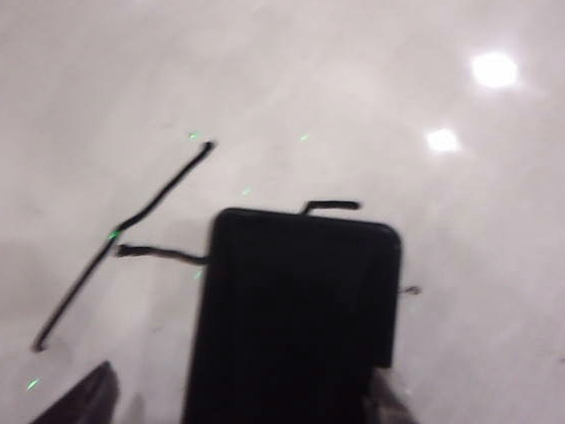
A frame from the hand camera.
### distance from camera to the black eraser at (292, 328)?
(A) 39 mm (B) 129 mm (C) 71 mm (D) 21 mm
B

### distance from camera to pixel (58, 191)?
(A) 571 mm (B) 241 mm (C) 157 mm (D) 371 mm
C

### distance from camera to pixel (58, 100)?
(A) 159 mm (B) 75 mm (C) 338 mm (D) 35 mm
A

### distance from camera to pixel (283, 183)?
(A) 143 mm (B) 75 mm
A

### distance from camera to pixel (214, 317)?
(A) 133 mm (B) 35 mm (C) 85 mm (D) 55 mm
A

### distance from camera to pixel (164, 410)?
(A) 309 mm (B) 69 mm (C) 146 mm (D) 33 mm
C

